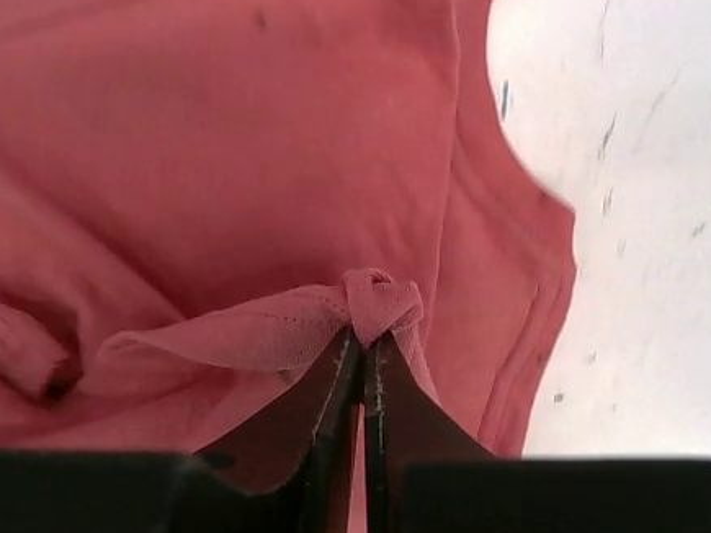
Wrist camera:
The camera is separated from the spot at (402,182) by 22.5 cm.
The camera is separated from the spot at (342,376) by 11.4 cm.
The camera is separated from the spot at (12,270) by 20.3 cm.
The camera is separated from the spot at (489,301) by 24.6 cm.
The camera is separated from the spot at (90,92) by 20.3 cm.
